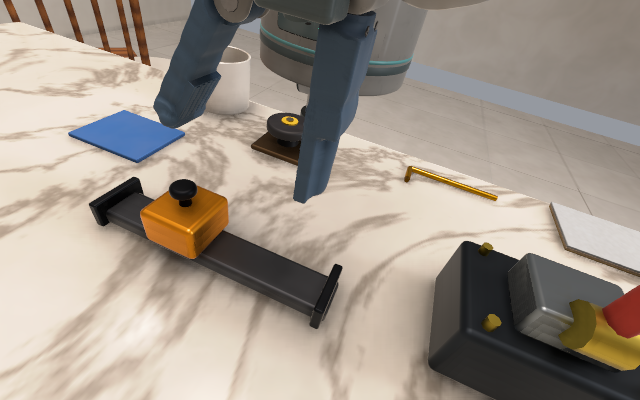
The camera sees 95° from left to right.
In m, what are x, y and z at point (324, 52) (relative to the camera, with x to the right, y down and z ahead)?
(0.002, -0.068, 0.135)

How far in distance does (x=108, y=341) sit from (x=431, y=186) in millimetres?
374

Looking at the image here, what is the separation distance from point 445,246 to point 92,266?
326 mm

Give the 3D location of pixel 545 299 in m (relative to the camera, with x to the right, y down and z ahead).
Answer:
(0.131, 0.058, 0.171)

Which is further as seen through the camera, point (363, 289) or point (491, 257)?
point (363, 289)

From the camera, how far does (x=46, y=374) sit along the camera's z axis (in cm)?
17.7

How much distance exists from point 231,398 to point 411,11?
23.75 inches

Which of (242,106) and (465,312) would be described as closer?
(465,312)

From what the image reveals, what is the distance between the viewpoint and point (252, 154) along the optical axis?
386 millimetres

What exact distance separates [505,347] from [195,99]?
0.247 metres

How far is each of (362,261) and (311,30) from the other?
42.4 centimetres

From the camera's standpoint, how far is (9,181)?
0.284 meters

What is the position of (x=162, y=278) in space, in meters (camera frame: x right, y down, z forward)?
(-0.126, 0.063, 0.236)

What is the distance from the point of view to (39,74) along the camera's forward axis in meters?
0.451

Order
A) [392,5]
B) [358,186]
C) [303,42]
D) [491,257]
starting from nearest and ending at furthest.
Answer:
[491,257] < [358,186] < [392,5] < [303,42]

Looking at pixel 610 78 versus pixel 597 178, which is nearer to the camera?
pixel 597 178

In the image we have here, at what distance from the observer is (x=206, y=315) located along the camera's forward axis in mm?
219

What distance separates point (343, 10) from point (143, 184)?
28.5 cm

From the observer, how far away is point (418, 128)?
234.3cm

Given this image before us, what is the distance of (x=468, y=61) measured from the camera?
12.163 feet

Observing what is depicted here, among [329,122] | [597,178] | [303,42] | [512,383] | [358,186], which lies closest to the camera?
[329,122]

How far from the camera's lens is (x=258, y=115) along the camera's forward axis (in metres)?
0.471

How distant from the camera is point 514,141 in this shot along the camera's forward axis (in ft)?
8.110
